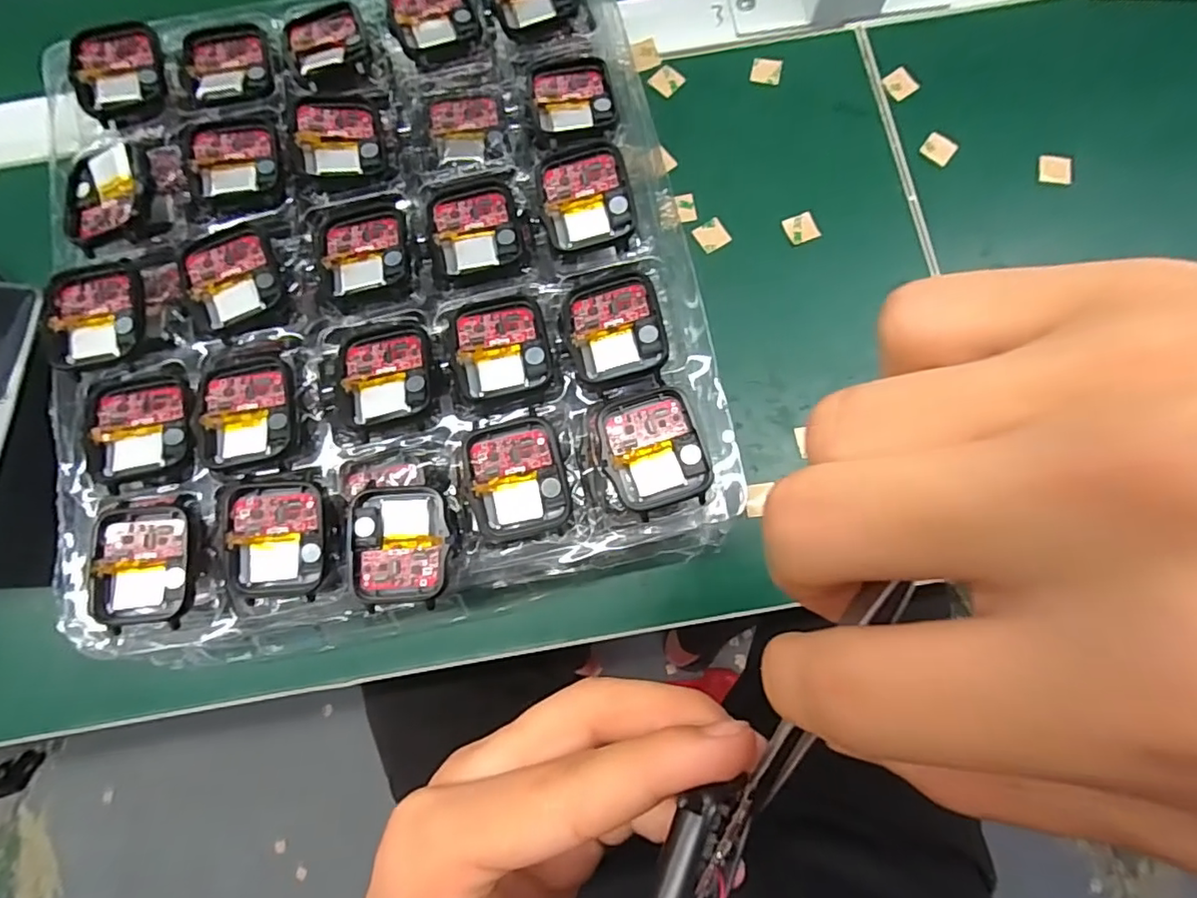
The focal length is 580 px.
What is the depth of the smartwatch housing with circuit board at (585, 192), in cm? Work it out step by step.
Opposite edges: (575, 153), (596, 247)
True size ~ 4.0 cm
Size in the image = sqrt((596 - 575)**2 + (247 - 153)**2) = 96 px
Depth = focal length * true size / size in the image = 580 * 4.0 / 96 = 24.2 cm
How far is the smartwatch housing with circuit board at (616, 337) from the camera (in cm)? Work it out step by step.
Opposite edges: (568, 343), (660, 317)
True size ~ 3.8 cm
Size in the image = sqrt((660 - 568)**2 + (343 - 317)**2) = 96 px
Depth = focal length * true size / size in the image = 580 * 3.8 / 96 = 23.0 cm
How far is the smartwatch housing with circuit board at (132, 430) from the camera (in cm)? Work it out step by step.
Opposite edges: (139, 382), (138, 480)
True size ~ 3.9 cm
Size in the image = sqrt((139 - 138)**2 + (480 - 382)**2) = 98 px
Depth = focal length * true size / size in the image = 580 * 3.9 / 98 = 23.1 cm
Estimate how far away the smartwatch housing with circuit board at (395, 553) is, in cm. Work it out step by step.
Opposite edges: (401, 490), (401, 603)
True size ~ 4.3 cm
Size in the image = 603 - 490 = 113 px
Depth = focal length * true size / size in the image = 580 * 4.3 / 113 = 22.1 cm
